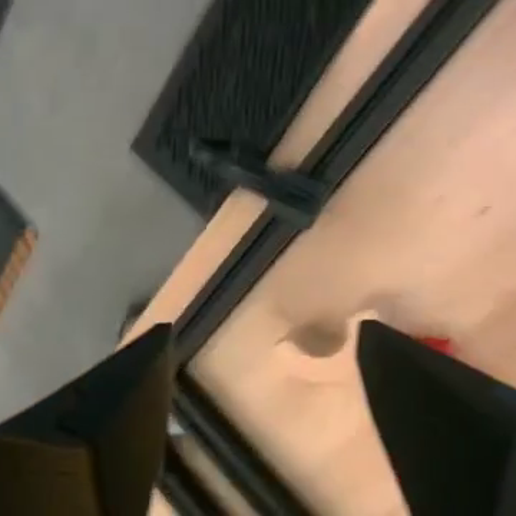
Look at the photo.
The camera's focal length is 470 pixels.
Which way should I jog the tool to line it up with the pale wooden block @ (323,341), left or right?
right
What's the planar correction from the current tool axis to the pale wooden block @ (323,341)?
right: 46 mm and down: 77 mm
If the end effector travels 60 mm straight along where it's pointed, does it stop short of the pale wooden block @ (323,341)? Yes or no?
yes
